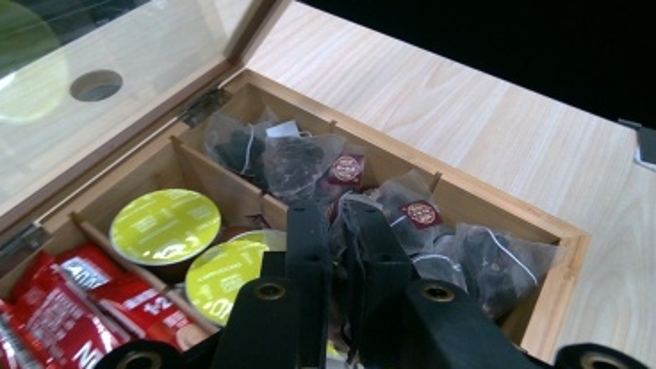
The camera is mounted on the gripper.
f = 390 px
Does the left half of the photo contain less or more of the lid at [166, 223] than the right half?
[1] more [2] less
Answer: 1
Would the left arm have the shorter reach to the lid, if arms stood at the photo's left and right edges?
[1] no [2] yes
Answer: 2
